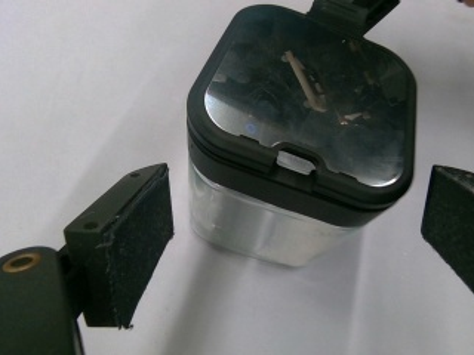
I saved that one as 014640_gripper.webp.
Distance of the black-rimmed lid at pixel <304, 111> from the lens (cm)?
10.2
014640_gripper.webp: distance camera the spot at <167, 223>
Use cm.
10.1
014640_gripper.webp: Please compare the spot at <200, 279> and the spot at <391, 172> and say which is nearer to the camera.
spot at <391, 172>
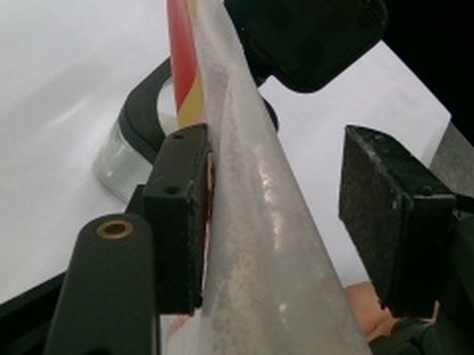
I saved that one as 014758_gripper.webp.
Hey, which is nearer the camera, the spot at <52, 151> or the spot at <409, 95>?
spot at <52, 151>
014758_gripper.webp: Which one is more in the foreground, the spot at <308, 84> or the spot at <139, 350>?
spot at <139, 350>
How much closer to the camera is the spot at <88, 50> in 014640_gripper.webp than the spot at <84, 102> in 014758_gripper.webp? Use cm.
6.7
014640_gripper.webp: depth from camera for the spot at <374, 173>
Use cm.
9.5
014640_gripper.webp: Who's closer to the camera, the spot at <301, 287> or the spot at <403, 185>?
spot at <403, 185>
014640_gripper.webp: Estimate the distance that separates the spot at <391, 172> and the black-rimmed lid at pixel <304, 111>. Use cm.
3.3
